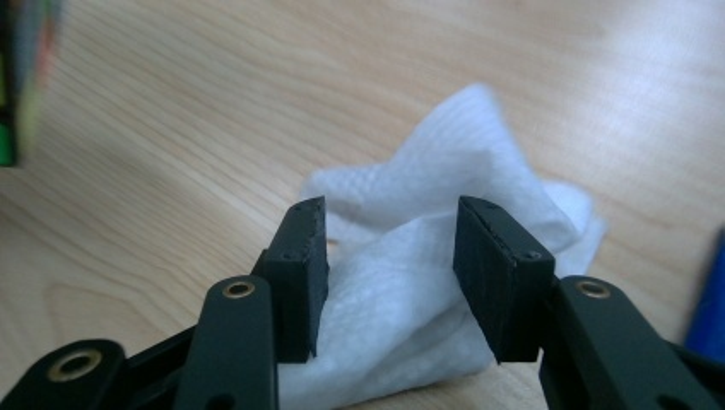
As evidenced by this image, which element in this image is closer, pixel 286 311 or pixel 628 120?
pixel 286 311

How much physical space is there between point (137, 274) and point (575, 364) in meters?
0.12

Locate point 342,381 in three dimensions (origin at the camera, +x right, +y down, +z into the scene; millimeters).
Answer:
(-4, 37, 78)

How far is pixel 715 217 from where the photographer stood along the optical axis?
0.411 ft

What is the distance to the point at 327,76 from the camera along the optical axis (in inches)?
6.25

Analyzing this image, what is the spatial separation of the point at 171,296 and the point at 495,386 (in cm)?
9.3

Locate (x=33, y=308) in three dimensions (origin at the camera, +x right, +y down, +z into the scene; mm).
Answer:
(-95, 30, 107)

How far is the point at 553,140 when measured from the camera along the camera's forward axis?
0.14 meters

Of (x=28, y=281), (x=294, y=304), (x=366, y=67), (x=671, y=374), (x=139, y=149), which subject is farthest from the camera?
(x=366, y=67)

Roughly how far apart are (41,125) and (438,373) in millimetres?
168

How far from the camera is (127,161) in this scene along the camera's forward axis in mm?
134

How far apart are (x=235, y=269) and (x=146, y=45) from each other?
4.81 inches

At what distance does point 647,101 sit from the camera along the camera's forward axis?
154 mm

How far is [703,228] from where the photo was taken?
12.3 cm

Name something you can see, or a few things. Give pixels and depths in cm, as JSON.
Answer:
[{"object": "wipe", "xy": [443, 171], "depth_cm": 11.2}]

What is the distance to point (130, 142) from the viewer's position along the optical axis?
13.9 cm

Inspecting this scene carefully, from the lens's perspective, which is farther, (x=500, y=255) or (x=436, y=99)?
(x=436, y=99)

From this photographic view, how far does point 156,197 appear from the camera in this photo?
0.13m
